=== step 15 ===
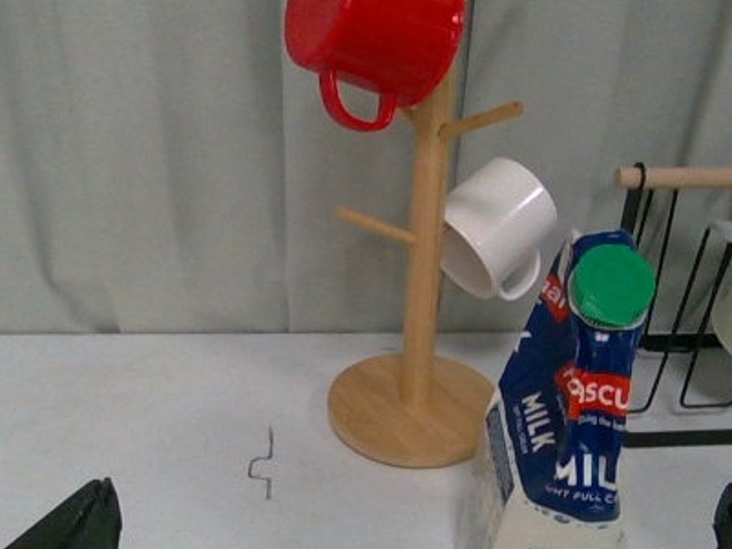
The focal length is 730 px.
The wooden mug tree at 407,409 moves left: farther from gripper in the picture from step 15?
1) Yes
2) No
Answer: 2)
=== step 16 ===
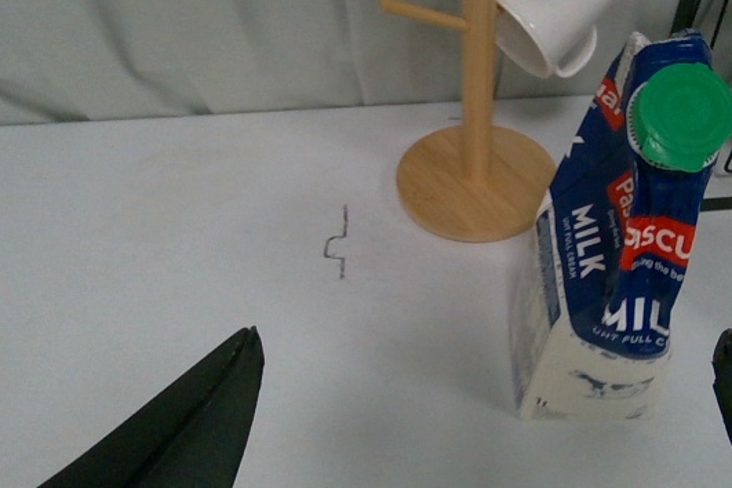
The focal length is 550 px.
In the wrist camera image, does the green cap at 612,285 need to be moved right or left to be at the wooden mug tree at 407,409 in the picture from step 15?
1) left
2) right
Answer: 1)
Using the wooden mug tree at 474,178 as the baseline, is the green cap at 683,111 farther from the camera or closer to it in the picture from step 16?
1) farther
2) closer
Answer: 2)
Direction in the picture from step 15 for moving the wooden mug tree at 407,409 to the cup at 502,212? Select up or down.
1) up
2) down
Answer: 1)
